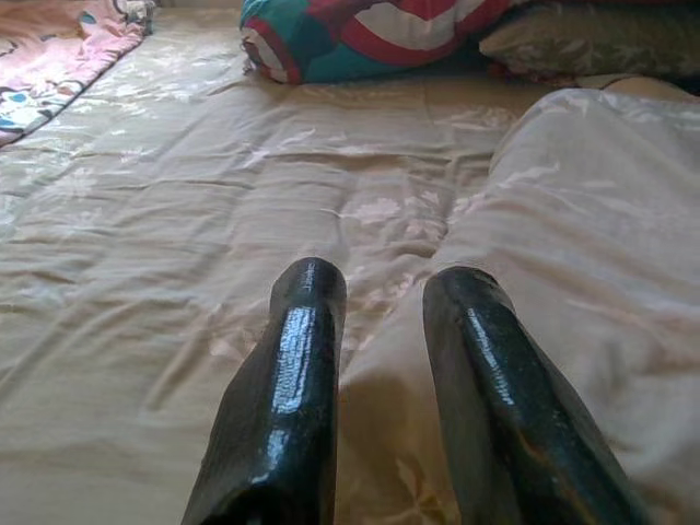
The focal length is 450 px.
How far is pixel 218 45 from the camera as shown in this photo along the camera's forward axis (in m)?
1.055

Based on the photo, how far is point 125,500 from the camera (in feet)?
1.016

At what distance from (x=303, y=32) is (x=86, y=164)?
1.424 ft

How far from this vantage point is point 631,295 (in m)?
0.290

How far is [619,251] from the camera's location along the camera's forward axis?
1.100ft

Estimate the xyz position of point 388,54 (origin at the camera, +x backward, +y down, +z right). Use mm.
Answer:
(-812, -396, 70)

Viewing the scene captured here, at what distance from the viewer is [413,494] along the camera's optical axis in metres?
0.278

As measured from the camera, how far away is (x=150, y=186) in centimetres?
61.6

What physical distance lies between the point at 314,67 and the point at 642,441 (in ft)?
2.606

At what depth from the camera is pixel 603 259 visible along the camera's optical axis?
0.328 meters

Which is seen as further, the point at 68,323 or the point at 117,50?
the point at 117,50

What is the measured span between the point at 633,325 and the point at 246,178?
1.696 feet

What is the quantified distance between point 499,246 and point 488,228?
36 millimetres

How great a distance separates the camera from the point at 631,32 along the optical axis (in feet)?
2.449

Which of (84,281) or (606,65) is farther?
(606,65)

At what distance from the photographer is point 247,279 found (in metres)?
0.475

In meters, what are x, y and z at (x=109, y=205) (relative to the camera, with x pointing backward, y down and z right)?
(-0.584, -0.082, -0.324)

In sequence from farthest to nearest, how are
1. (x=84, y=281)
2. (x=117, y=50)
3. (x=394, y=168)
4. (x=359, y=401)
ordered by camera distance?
(x=117, y=50), (x=394, y=168), (x=84, y=281), (x=359, y=401)

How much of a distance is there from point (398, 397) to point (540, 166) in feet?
1.058

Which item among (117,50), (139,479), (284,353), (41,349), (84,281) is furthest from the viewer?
(117,50)

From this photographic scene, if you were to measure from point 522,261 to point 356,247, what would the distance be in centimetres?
22.9

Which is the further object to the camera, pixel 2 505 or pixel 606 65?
pixel 606 65

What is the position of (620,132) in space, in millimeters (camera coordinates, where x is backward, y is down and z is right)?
(-476, -147, 298)
